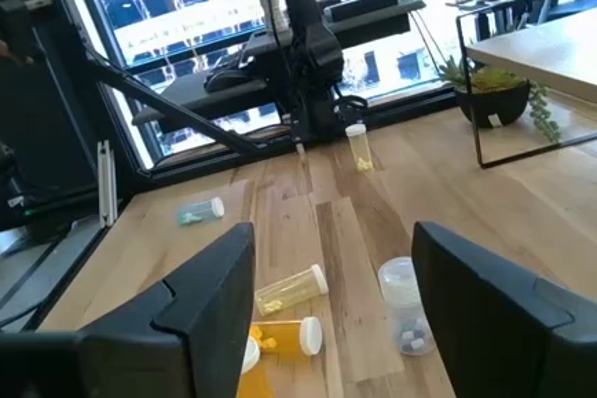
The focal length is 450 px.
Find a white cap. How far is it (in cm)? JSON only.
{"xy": [310, 327], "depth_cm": 32.8}
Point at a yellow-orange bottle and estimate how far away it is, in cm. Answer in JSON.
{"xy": [285, 336], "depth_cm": 33.7}
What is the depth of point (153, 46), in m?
3.197
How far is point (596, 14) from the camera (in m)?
0.437
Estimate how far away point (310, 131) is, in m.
0.742
